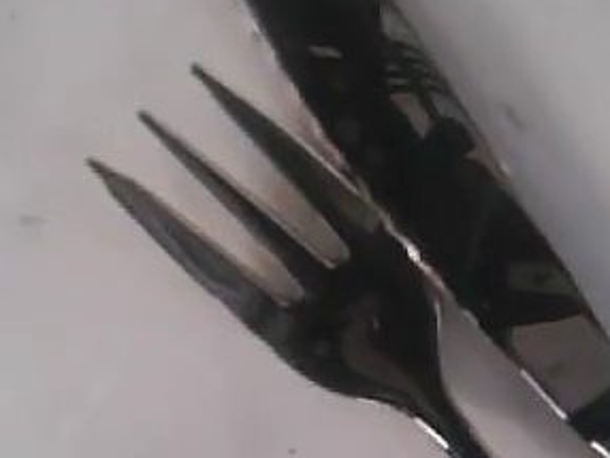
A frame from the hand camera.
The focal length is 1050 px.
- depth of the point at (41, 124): 5.1 in
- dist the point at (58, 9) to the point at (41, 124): 0.6 in
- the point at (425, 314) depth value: 5.3 in
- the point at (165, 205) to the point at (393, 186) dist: 1.1 in
